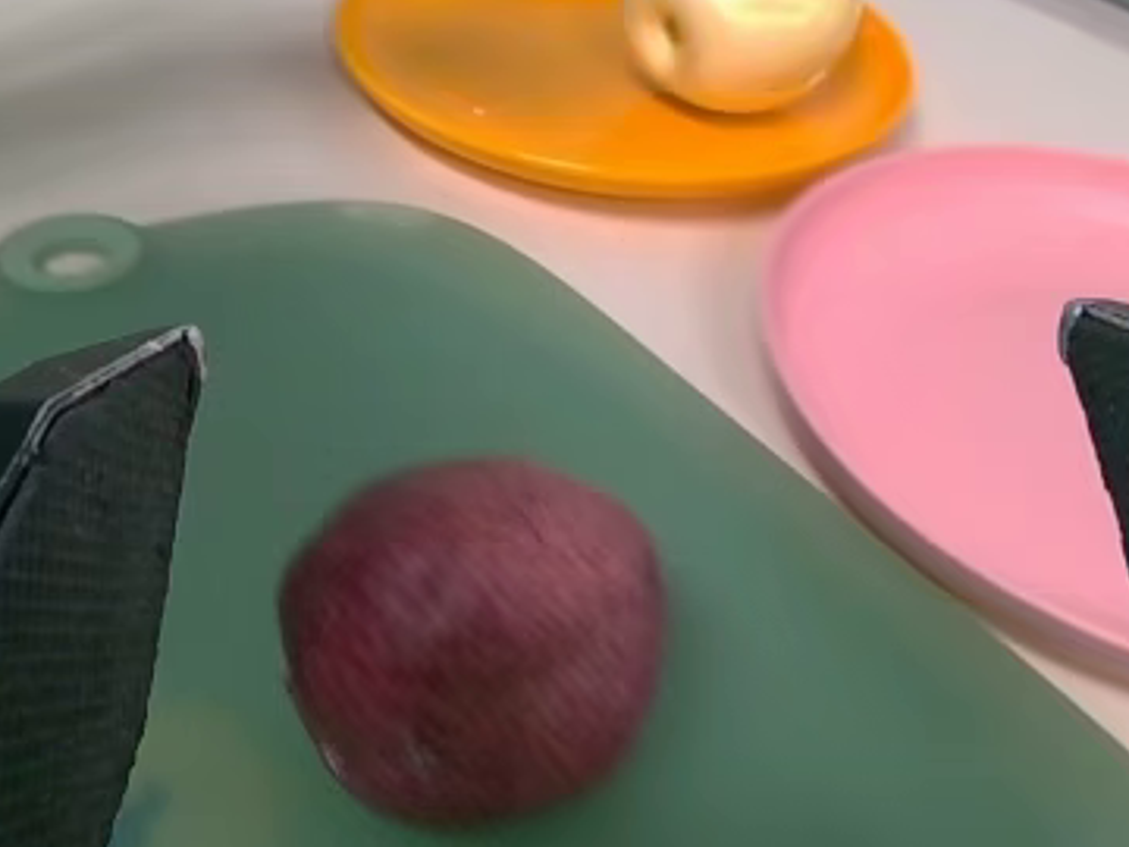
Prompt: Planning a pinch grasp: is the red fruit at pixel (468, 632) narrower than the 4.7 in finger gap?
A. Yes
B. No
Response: A

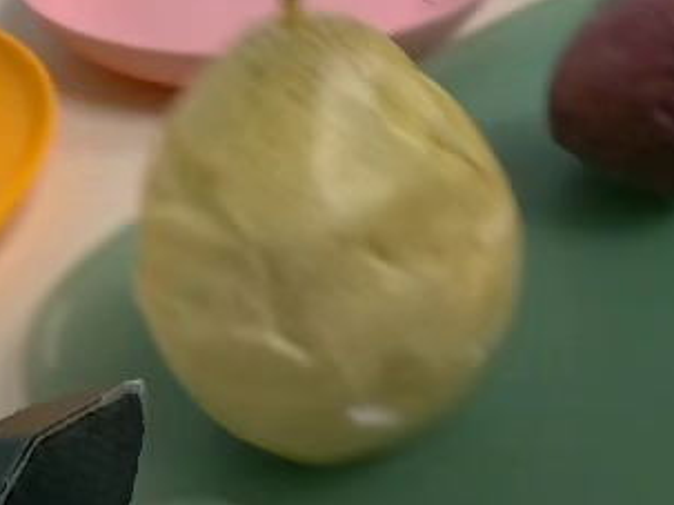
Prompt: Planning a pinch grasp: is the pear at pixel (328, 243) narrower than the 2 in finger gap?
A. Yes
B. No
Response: B

